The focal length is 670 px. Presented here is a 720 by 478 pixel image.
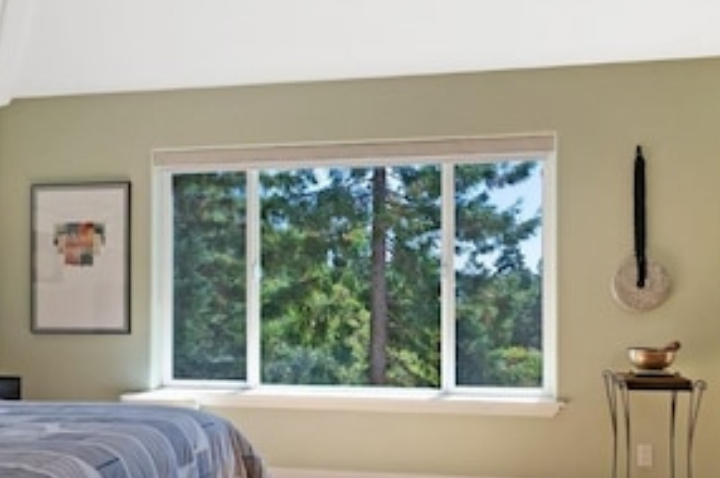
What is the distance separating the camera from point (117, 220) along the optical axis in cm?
426

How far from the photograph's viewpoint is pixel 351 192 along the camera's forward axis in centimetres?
415

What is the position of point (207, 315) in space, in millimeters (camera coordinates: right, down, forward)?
(-975, 513, 4247)

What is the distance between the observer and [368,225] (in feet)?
13.5

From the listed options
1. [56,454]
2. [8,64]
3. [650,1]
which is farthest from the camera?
[8,64]

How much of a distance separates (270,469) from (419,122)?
7.35 ft

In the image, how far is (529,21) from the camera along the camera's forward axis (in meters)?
3.56

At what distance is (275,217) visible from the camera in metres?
4.23

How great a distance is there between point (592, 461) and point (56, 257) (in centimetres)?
349

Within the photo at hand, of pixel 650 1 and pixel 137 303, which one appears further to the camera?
pixel 137 303

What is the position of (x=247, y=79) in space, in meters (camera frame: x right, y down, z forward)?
(-0.67, -0.93, 4.14)

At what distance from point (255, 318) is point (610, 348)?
2112 millimetres

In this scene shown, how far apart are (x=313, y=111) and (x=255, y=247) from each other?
0.90 m

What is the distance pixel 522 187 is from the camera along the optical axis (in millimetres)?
3979

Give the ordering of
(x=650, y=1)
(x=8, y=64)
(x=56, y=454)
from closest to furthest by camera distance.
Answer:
(x=56, y=454) → (x=650, y=1) → (x=8, y=64)

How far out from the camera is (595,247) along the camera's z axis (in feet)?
12.4

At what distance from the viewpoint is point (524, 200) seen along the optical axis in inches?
156

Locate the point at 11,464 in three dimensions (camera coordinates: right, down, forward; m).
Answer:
(-0.84, 0.55, 1.56)

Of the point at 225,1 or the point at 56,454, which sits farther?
the point at 225,1

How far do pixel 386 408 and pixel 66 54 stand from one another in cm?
278

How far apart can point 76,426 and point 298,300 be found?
2.14 m

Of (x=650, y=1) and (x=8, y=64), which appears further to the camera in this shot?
(x=8, y=64)

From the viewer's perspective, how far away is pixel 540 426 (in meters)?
3.69
